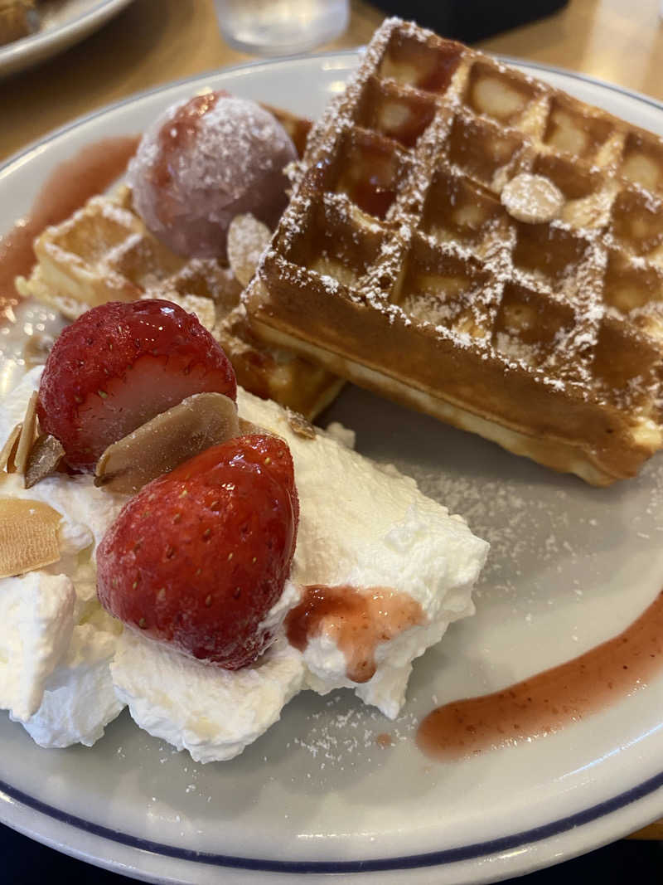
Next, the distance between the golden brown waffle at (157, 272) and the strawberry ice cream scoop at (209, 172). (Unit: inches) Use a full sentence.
distance from the golden brown waffle at (157, 272) to the strawberry ice cream scoop at (209, 172) is roughly 1.0 in

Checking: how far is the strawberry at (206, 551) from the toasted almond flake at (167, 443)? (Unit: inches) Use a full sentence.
A straight line from the strawberry at (206, 551) to the toasted almond flake at (167, 443) would be 0.9 in long.

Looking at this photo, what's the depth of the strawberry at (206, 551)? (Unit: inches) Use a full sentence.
The picture puts the strawberry at (206, 551) at a depth of 5.4 in.

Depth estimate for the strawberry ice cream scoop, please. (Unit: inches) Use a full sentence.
From the viewpoint of this photo, the strawberry ice cream scoop is 7.7 in away.

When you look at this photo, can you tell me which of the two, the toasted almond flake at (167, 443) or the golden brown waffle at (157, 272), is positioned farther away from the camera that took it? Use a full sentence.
Between the toasted almond flake at (167, 443) and the golden brown waffle at (157, 272), the one lying at greater depth is the golden brown waffle.

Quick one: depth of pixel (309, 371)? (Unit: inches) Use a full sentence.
From the lens, pixel (309, 371) is about 7.6 in away.

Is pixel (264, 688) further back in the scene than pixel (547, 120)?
No

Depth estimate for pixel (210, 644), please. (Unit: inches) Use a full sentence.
Pixel (210, 644) sits 5.5 in from the camera.

